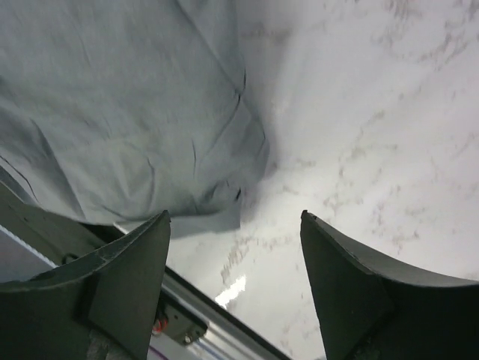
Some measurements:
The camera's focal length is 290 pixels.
<question>gripper to the grey cloth located at 129,124: go left or go right?</question>
<answer>left</answer>
<question>Forward distance along the gripper's axis, fingertips to the grey cloth located at 129,124 (cm)? No need to be exact.</question>
<answer>13 cm</answer>
